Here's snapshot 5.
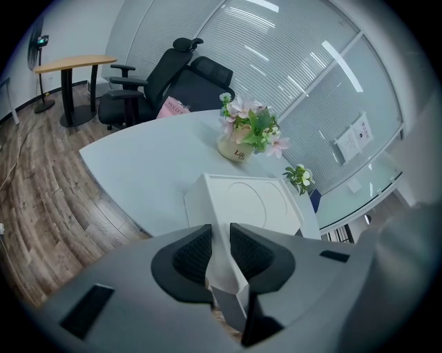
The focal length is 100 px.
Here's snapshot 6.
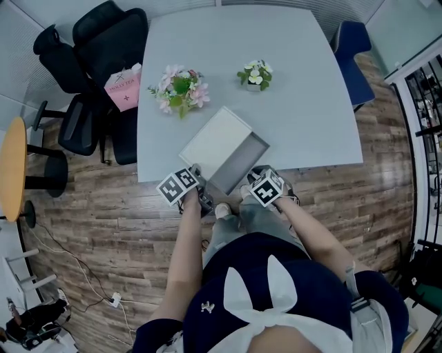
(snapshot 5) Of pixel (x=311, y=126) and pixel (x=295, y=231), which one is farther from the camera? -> pixel (x=311, y=126)
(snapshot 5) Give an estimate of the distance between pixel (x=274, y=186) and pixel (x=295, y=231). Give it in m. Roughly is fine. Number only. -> 0.12
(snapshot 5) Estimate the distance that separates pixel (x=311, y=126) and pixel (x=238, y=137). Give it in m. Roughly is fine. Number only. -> 0.94
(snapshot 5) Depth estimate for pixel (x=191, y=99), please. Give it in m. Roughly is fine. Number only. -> 0.66
